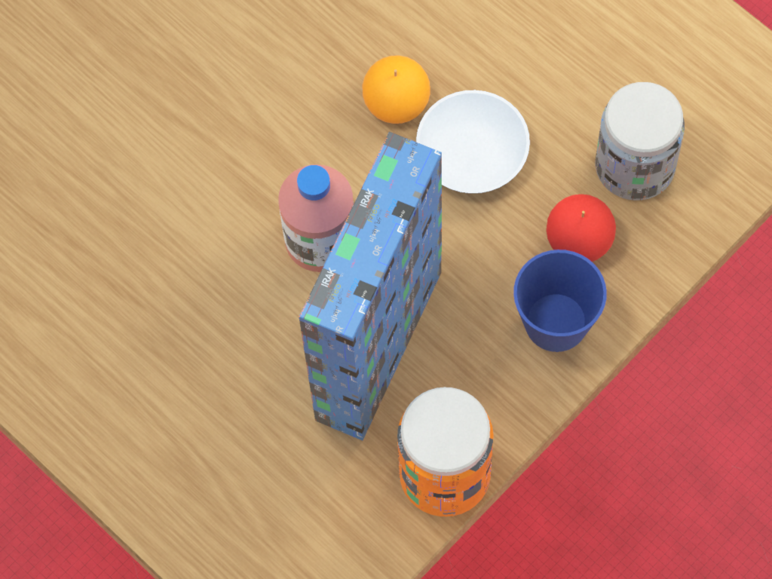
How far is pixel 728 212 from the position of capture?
229.1 centimetres

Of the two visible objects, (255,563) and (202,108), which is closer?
(255,563)

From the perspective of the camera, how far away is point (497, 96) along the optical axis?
2308 millimetres

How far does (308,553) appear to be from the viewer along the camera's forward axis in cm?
217.6

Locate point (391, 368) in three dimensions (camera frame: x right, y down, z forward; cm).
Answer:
(0.5, 7.4, 221.0)

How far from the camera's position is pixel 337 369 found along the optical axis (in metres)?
2.05

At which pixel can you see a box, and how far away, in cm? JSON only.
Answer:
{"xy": [374, 286], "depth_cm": 197.0}

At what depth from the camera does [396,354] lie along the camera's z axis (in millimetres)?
2204

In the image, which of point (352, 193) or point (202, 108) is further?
point (202, 108)

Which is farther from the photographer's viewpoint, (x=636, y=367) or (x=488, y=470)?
(x=636, y=367)

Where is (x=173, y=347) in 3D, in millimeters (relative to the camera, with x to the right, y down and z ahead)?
(-203, 56, 2252)

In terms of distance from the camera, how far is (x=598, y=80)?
2345 millimetres

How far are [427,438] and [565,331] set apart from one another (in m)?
0.24

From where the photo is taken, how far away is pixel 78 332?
2260mm

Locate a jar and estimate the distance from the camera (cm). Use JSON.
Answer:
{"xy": [639, 141], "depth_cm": 219.6}

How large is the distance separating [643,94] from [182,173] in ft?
1.51

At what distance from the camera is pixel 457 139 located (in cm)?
232.1

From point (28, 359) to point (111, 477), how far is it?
0.14 metres

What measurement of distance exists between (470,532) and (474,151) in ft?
2.91
